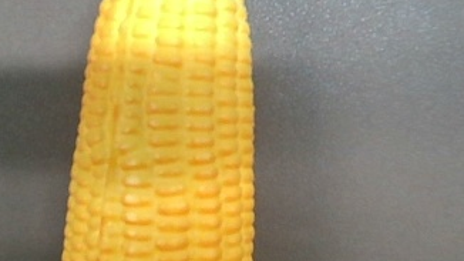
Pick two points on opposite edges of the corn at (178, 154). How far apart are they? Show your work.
Actual size ≈ 4.2 cm
Edges: (75, 149), (254, 159)
Apparent size = √((254 − 75)² + (159 − 149)²) = 179 px
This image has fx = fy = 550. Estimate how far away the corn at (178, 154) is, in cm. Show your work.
Distance = focal length × actual size / apparent size = 550 × 4.2 / 179 = 12.9 cm
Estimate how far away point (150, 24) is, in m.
0.12
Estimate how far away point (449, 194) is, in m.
0.16
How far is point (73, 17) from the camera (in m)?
0.15
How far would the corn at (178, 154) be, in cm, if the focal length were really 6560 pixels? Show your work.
Distance = focal length × actual size / apparent size = 6560 × 4.2 / 179 = 153.9 cm
